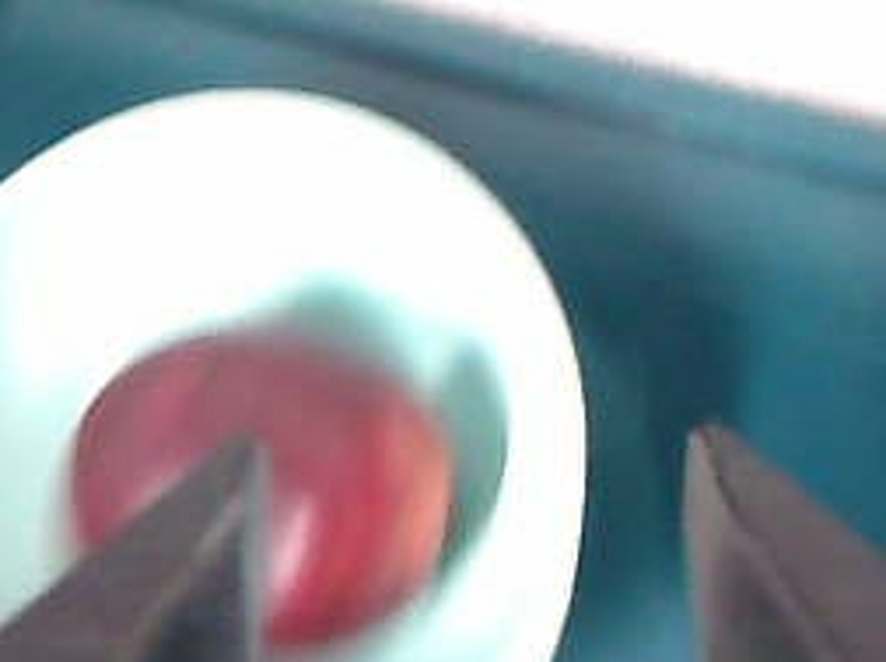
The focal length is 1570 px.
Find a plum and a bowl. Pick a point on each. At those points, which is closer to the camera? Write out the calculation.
Plum: pixel (358, 453), depth: about 24.5 cm
Bowl: pixel (225, 208), depth: about 28.1 cm
Depths: 24.5 < 28.1
Closer: plum
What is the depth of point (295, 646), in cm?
24.5
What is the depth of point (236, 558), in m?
0.11
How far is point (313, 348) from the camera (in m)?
0.26
